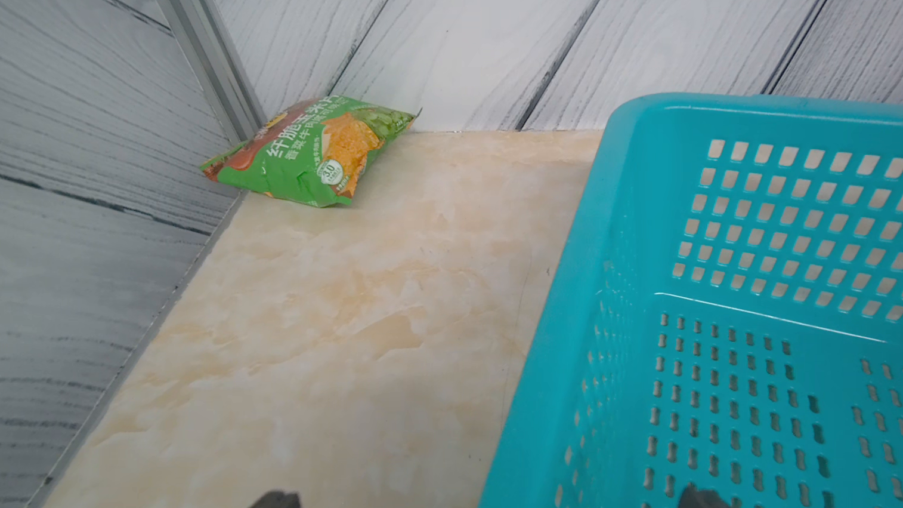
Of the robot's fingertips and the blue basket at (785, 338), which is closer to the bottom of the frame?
the robot's fingertips
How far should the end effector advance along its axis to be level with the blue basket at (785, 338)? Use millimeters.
around 112 mm
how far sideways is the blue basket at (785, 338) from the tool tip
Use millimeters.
right: 166 mm
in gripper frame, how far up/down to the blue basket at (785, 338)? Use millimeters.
down: 38 mm
